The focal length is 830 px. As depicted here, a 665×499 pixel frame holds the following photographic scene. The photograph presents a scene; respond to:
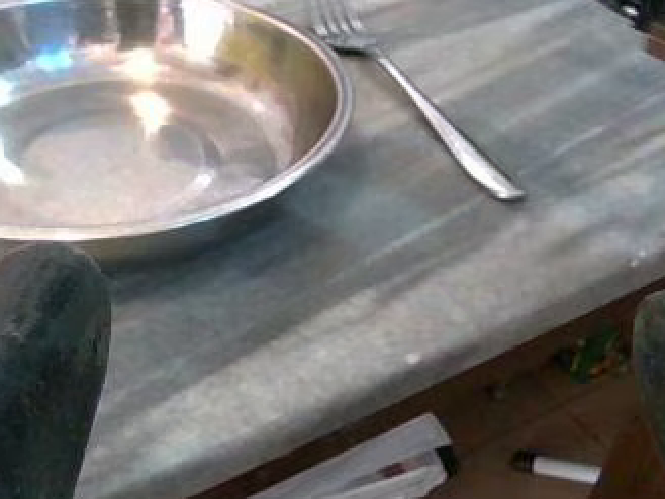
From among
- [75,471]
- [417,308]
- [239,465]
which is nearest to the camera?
[75,471]

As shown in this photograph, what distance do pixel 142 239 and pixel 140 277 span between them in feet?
0.087

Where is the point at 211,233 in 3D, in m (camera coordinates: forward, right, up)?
(0.228, -0.034, 0.005)

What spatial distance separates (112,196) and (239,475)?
0.107m

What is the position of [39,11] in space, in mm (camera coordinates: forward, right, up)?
(298, -107, 87)

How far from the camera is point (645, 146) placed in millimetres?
315

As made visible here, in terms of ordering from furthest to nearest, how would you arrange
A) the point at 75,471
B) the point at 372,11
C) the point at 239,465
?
the point at 372,11 > the point at 239,465 > the point at 75,471

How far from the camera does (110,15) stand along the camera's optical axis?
305 millimetres

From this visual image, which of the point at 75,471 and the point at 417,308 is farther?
the point at 417,308

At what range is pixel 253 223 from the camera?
0.262 metres

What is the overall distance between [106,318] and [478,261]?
17.3cm

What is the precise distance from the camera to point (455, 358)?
23.4 cm

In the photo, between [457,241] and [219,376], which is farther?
[457,241]

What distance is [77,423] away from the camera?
0.088m

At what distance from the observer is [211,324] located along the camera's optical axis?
0.753 ft

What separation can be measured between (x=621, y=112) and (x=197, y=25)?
0.566 feet

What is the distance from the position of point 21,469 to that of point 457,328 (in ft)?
0.580

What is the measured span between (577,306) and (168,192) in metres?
0.136

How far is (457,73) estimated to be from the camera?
13.71 inches

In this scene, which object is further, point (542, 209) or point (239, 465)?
point (542, 209)

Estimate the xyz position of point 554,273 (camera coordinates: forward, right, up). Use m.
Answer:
(0.256, 0.069, -0.007)

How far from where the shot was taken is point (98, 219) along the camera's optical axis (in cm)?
25.9

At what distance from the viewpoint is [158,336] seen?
225 mm
